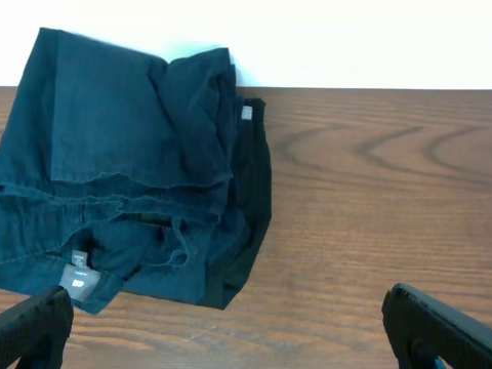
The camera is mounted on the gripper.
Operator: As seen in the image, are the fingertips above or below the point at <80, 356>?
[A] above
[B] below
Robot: A
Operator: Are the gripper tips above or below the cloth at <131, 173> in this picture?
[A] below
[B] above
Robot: A
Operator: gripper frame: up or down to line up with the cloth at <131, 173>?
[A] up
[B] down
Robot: B
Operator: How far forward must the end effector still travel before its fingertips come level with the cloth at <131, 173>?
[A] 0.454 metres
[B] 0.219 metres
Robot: B
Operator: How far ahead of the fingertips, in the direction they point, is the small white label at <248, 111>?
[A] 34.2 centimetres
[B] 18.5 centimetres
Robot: A
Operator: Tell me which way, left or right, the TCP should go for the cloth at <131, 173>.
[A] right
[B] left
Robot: B
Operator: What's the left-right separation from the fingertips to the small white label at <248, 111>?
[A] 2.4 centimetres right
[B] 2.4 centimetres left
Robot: A
